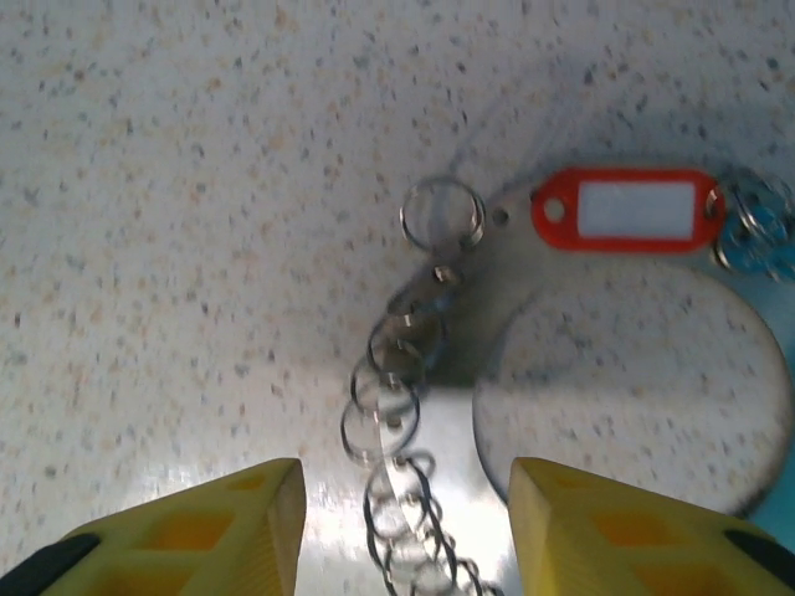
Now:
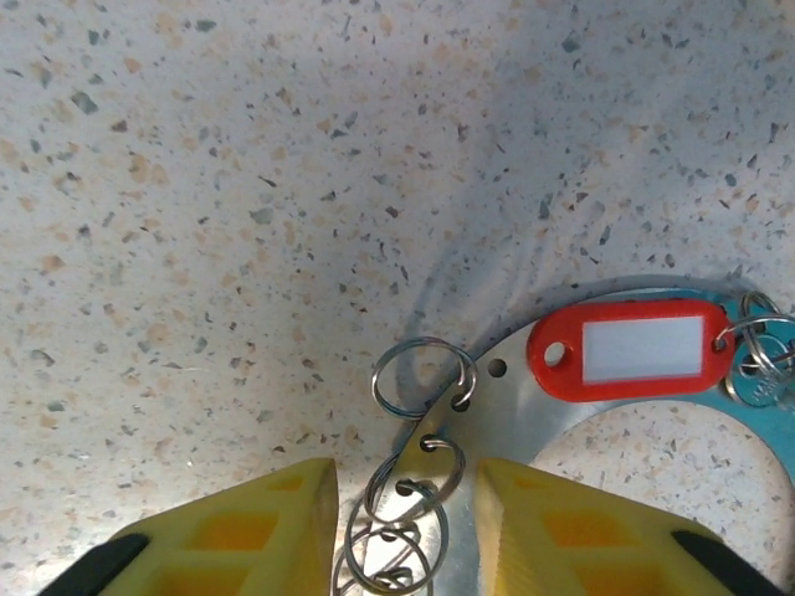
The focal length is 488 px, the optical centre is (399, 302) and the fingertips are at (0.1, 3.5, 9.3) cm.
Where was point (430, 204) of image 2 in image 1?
[492, 63]
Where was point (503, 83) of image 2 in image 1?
out of view
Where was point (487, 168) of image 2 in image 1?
[543, 38]
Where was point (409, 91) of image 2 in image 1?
out of view
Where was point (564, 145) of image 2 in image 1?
[613, 23]
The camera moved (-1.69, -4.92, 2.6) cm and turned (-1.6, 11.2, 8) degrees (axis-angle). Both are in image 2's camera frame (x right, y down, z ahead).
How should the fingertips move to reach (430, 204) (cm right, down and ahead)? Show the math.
Same point in image 1: (492, 63)
Lens distortion: small
Corrected for the turn = (492, 63) rotated by (1.6, -11.2, -8) degrees = (361, 45)
Disparity in y = 45 - 204 = -159 px
Pixels from centre = 45 - 302 = -257 px
Depth = (focal length * move down - pixels from centre * move ahead) / disparity = (488 * (-4.92) - (-257) * 2.6) / (-159) = (-2400.96 - (-668.2)) / (-159) = -1732.76 / (-159) = 10.9 cm
Right of the camera = (x - centre x) * depth / focal length = (430 - 399) * 10.9 / 488 = 0.7 cm
Down from the camera = (y - centre y) * depth / focal length = (204 - 302) * 10.9 / 488 = -2.2 cm
Offset = (right, down, depth) - fingertips = (0.7, -2.2, 10.9) - (0.1, 3.5, 9.3) = (0.6, -5.7, 1.6) cm
Between the fingers? no
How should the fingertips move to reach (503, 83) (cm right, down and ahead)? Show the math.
Same point in image 1: out of view, so can't triangulate
Estimated depth ≈ 10.6 cm
Right of the camera = (x - centre x) * depth / focal length = (503 - 399) * 10.6 / 488 = 2.3 cm
Down from the camera = (y - centre y) * depth / focal length = (83 - 302) * 10.6 / 488 = -4.8 cm
Offset = (right, down, depth) - fingertips = (2.3, -4.8, 10.6) - (0.1, 3.5, 9.3) = (2.2, -8.3, 1.3) cm
Between the fingers? no
